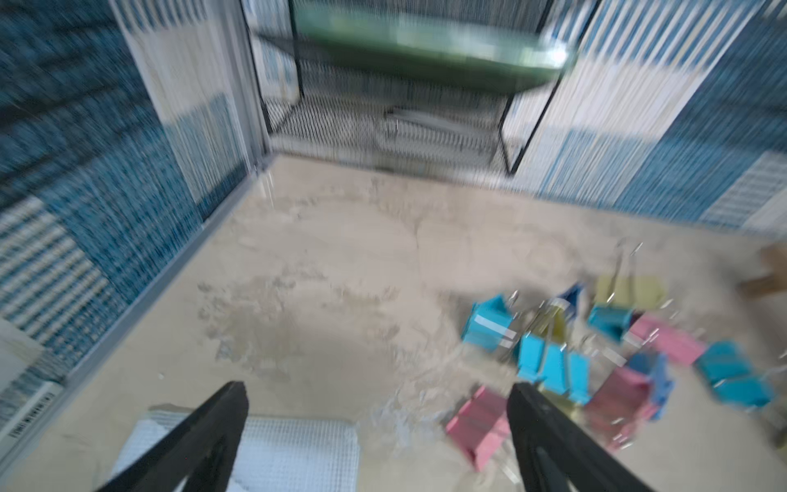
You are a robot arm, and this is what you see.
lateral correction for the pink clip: right
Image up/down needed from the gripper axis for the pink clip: down
